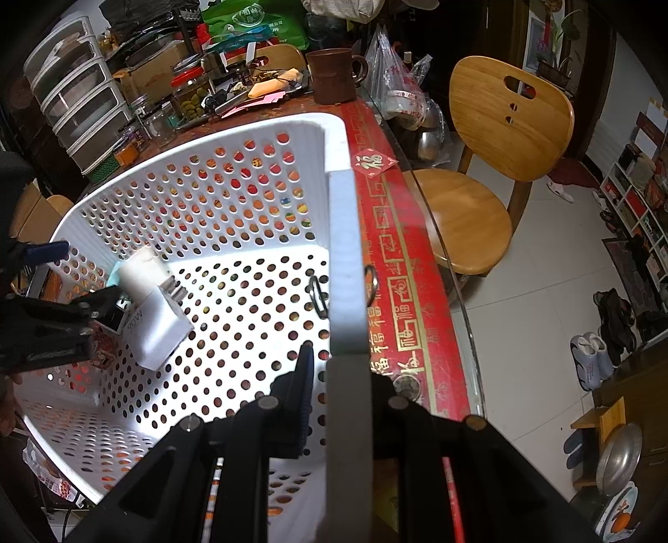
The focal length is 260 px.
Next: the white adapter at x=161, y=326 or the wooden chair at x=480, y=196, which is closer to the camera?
white adapter
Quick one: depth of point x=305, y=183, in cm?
18.9
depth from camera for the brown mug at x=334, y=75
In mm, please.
380
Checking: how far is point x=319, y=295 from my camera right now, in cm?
20.9
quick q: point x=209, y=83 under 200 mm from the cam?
nope
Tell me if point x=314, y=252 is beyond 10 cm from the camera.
yep
